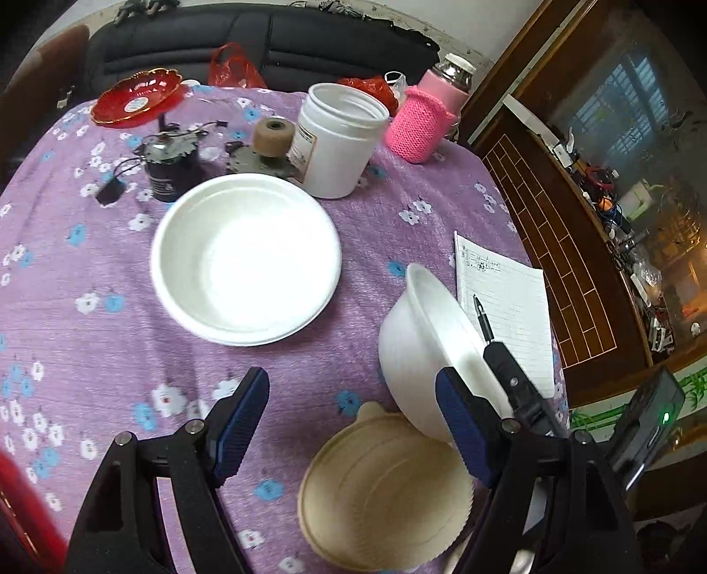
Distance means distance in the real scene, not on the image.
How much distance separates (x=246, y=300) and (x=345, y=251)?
10.4 cm

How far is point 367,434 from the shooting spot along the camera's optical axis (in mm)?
178

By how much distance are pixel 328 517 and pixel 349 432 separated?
68 mm

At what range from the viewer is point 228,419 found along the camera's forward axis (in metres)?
0.077

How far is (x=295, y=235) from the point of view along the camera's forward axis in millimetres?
203

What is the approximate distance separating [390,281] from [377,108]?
17.4 centimetres

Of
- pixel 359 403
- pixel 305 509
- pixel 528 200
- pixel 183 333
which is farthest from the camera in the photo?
pixel 528 200

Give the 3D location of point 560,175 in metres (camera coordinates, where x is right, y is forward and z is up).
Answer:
(0.717, 0.662, 0.424)

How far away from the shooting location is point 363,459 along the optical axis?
15.2 centimetres

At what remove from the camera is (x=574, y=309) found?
66.7 centimetres

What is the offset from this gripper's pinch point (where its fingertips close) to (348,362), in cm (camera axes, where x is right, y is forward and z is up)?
(-0.3, 8.0, -1.6)

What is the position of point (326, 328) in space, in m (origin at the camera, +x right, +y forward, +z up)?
(-0.021, 0.216, -0.024)

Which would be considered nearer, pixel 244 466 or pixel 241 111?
pixel 244 466

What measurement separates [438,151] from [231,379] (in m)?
0.478

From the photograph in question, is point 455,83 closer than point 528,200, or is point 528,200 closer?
point 455,83

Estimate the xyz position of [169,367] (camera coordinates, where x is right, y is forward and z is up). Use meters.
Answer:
(-0.130, 0.157, -0.050)

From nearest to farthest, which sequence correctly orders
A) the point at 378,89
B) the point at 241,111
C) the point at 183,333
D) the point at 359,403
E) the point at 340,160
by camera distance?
1. the point at 183,333
2. the point at 359,403
3. the point at 340,160
4. the point at 241,111
5. the point at 378,89

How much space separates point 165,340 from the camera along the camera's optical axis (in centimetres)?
16.4

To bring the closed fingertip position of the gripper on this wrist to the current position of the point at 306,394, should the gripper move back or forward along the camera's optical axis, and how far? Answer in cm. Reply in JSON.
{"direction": "forward", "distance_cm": 6.0}

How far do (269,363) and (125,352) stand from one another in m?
0.117

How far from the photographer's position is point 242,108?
29.3 cm

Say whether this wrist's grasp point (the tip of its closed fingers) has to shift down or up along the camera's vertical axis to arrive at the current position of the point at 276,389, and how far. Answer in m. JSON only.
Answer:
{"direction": "down", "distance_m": 0.032}

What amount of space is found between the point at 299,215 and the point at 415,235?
15.7 cm

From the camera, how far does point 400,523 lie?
0.127 metres

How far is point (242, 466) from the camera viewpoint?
15.2 centimetres

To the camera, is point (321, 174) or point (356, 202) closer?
point (321, 174)

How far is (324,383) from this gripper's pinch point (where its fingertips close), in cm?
7.7
